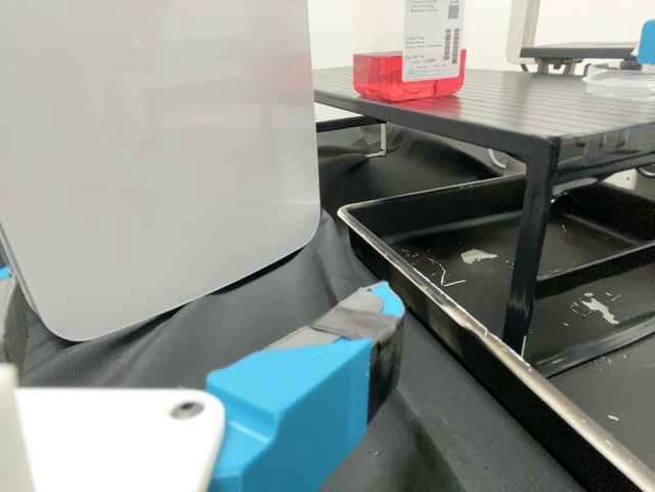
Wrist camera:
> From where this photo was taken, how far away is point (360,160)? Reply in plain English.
The depth of point (360,160) is 81.3 cm.
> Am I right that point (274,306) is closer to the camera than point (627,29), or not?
Yep
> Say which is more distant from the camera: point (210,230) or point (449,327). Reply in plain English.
In terms of distance to the camera, between point (210,230) and point (449,327) the larger belongs to point (210,230).
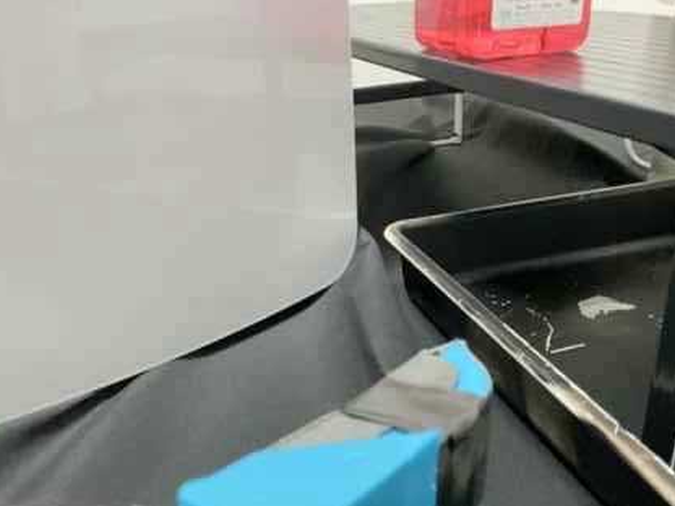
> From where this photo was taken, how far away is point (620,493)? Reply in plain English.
The depth of point (620,493) is 26.7 cm.
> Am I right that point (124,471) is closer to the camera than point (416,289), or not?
Yep
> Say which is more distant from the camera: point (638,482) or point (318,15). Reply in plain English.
In terms of distance to the camera, between point (638,482) and point (318,15) the larger belongs to point (318,15).
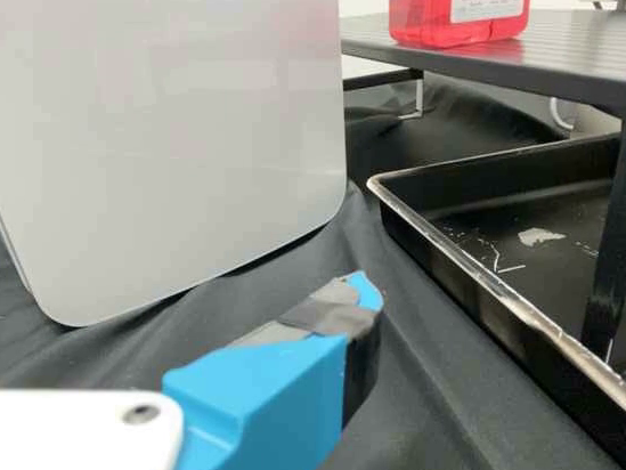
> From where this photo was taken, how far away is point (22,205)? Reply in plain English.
The depth of point (22,205) is 28.9 cm.
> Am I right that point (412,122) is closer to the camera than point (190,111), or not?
Nope
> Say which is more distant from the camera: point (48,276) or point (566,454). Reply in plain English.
In terms of distance to the camera, between point (48,276) and point (566,454) the larger belongs to point (48,276).
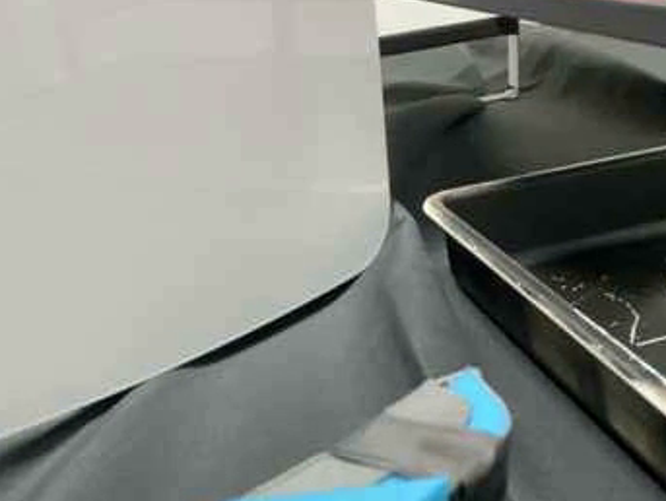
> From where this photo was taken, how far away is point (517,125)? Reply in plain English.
The depth of point (517,125) is 75.3 cm.
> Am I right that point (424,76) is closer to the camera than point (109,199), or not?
Nope
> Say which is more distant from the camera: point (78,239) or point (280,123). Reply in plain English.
In terms of distance to the camera, between point (78,239) and point (280,123) the larger belongs to point (280,123).
